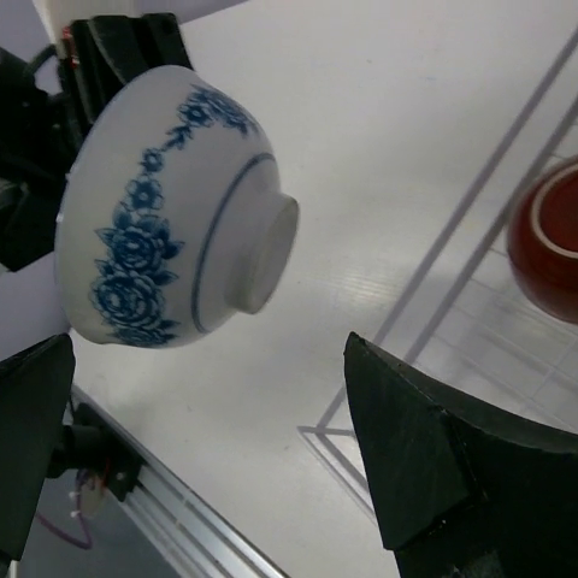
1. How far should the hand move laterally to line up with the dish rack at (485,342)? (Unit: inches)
Right by 8.6 inches.
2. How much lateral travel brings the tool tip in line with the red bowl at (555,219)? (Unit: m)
Right by 0.199 metres.
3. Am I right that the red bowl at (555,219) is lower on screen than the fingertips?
No.
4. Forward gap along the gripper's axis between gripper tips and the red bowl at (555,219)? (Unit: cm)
12.6 centimetres.
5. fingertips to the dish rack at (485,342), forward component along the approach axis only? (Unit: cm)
13.3 centimetres.
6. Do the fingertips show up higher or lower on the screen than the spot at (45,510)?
Higher.
